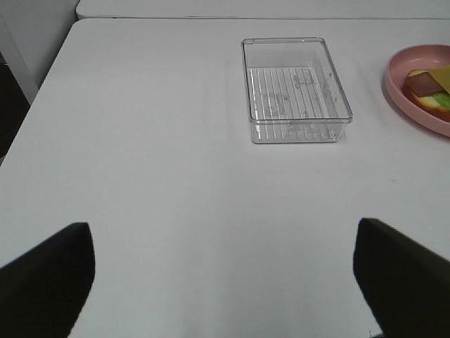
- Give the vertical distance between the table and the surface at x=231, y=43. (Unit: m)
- about 0.000 meters
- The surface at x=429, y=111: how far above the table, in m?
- about 0.019 meters
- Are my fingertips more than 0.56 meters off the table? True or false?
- false
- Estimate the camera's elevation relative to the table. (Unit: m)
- about 0.355 meters
